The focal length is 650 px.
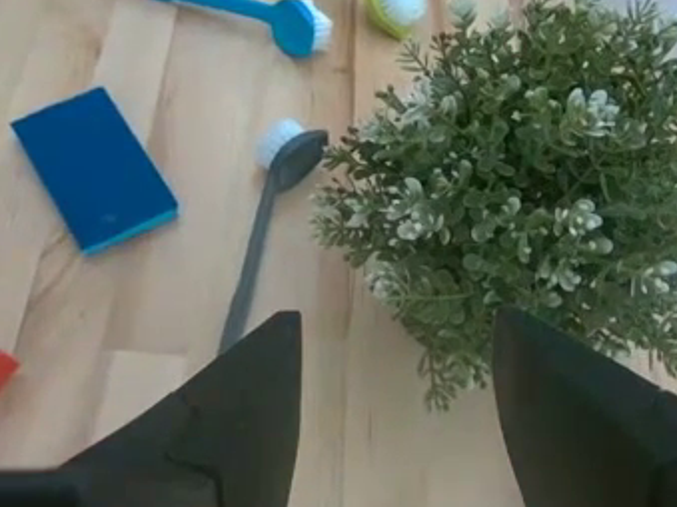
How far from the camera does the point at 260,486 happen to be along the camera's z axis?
0.239 feet

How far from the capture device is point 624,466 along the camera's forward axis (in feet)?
0.221

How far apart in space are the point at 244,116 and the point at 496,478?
0.283 metres

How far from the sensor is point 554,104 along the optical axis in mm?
217

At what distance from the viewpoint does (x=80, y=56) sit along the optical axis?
0.450m

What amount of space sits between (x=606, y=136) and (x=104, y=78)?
34.8cm

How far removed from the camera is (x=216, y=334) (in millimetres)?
378

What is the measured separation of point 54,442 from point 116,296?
0.085m

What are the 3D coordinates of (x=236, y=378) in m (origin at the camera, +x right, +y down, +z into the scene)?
(-0.012, 0.015, 0.078)

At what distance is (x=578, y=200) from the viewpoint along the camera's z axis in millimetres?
221

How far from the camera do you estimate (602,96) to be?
0.225 m

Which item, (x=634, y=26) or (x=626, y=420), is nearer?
(x=626, y=420)

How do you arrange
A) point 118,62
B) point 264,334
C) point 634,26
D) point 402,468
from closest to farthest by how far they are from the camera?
point 264,334, point 634,26, point 402,468, point 118,62

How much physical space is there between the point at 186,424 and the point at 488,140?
189 mm

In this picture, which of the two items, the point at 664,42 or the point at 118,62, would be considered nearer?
the point at 664,42

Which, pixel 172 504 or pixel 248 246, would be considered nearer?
pixel 172 504

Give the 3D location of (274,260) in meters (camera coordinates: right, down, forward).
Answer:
(-0.040, 0.004, 0.406)

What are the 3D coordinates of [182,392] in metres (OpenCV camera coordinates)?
(-0.017, 0.016, 0.074)

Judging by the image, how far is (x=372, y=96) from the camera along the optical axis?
47.9cm

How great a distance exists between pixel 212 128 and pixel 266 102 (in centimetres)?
4.5

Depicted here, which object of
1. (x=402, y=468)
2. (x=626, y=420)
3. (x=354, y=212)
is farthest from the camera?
(x=402, y=468)

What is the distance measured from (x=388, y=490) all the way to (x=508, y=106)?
0.713 feet

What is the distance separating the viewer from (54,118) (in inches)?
16.05
